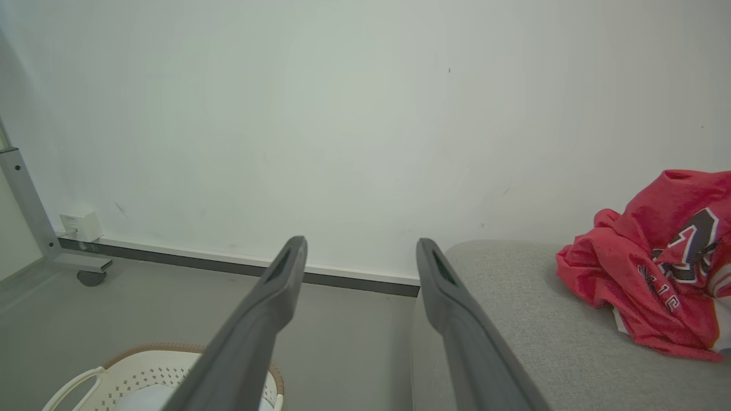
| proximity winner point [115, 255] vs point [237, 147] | point [237, 147] |
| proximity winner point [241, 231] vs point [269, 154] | point [269, 154] |
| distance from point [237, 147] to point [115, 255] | 23.8 inches |
